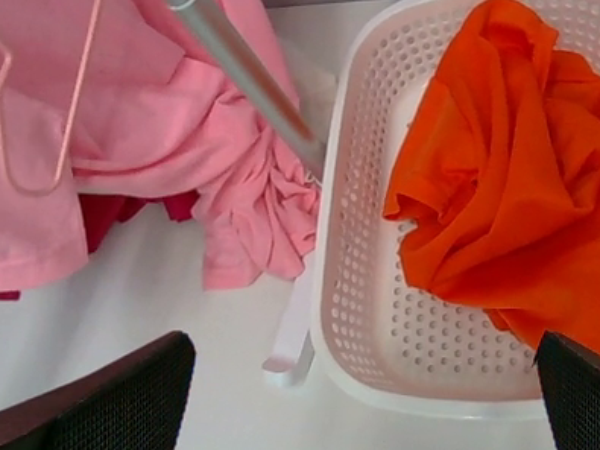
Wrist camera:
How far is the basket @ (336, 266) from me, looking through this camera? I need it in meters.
Its depth is about 0.456 meters.
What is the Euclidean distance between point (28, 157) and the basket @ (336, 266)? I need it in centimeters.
Looks like 22.6 centimeters.
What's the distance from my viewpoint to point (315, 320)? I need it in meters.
Close to 0.423 meters.
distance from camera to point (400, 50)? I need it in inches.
Depth: 21.6 inches.
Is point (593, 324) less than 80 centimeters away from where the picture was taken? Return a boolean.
true
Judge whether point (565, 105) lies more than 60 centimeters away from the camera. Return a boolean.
false
